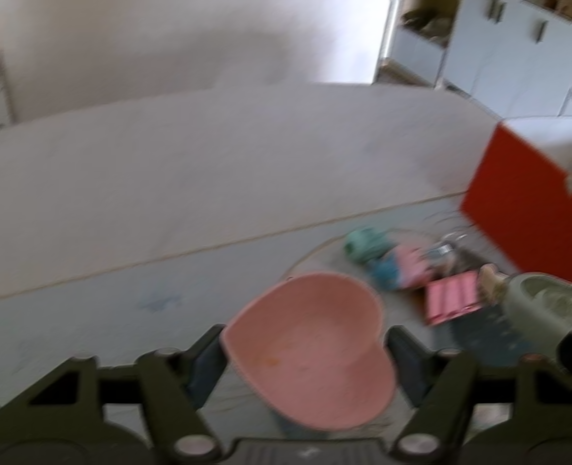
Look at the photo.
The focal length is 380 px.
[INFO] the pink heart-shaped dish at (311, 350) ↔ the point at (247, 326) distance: 2.8 cm
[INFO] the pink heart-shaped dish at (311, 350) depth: 14.7 cm
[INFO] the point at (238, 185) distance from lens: 36.1 cm
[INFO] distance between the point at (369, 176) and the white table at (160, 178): 21.6 cm
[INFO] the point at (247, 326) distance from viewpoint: 14.8 cm
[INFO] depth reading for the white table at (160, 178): 35.9 cm
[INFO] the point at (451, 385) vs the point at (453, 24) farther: the point at (453, 24)
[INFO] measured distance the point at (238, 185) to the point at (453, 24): 257.5 cm
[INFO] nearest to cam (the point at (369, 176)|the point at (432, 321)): the point at (432, 321)
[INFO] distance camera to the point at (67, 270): 26.8 cm
